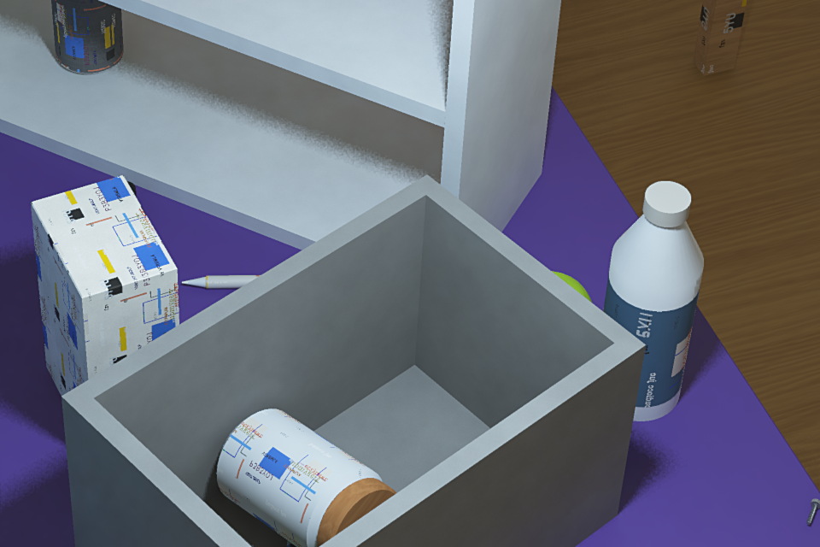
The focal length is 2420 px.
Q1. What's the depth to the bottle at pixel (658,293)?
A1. 1.59 metres.

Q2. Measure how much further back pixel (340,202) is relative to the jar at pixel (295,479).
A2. 0.27 metres.

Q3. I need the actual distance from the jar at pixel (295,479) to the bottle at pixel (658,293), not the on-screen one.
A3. 0.27 metres.

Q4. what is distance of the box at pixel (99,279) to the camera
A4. 1.53 metres.

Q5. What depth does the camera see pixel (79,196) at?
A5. 1.58 metres.

